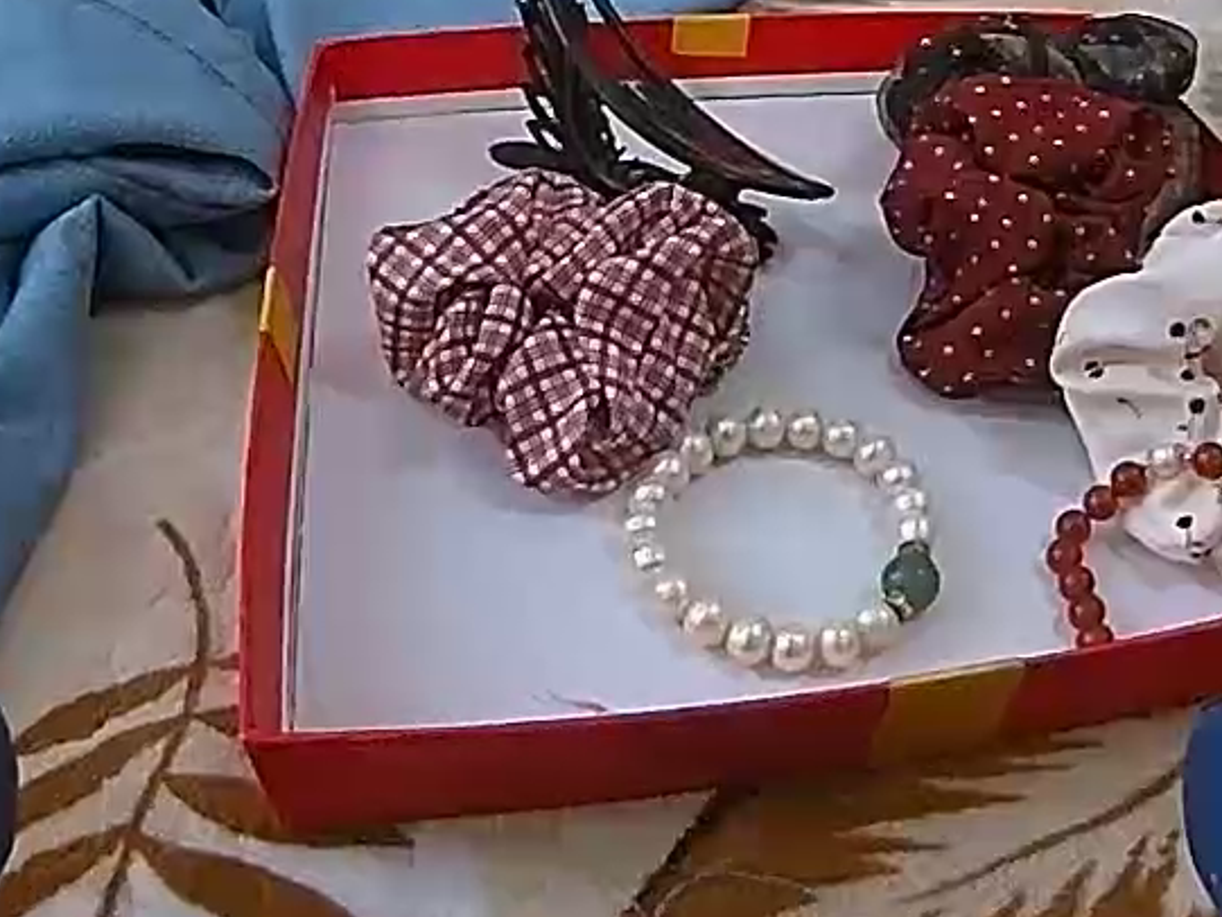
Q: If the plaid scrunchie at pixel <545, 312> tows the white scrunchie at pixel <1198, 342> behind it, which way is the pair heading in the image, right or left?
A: left
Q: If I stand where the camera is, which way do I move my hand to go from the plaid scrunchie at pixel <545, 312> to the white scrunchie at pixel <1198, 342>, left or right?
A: right
